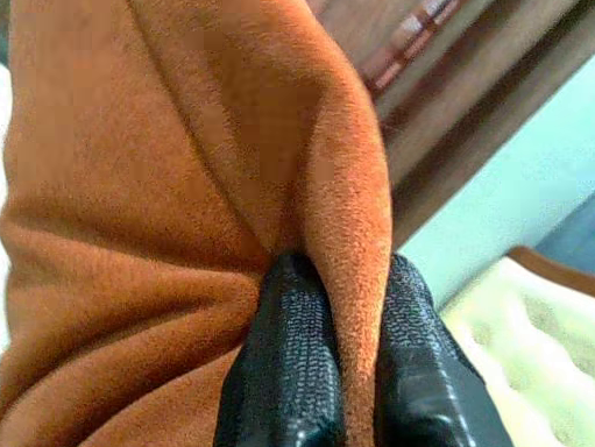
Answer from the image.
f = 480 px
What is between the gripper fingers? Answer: A fold of orange-brown fabric
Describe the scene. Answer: Two black gripper fingers are pinching a fold of soft orange-brown fabric that fills much of the view. Behind it are brown curtains, a pale blue-green wall and a cream tufted surface with a brown edge. The view is tilted.
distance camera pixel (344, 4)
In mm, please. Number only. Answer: 845
